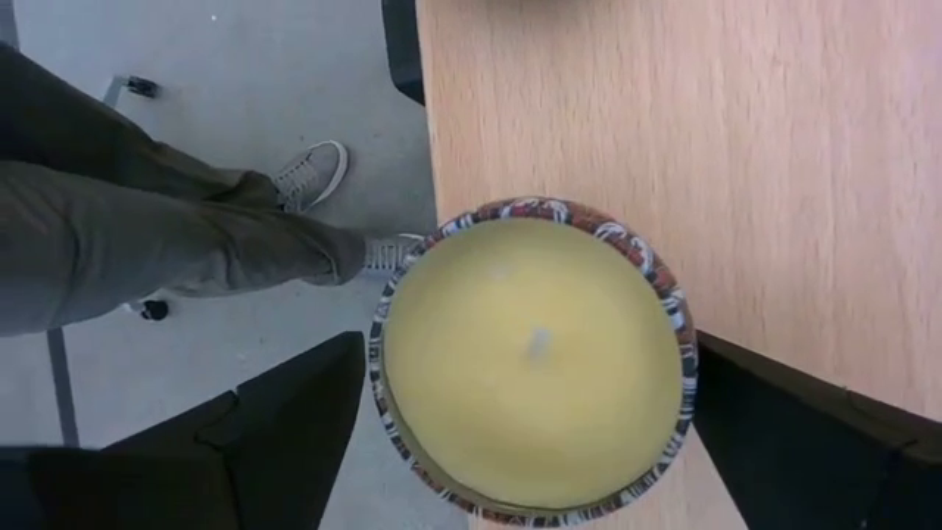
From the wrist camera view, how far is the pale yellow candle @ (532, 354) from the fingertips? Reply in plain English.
roughly 2.6 centimeters
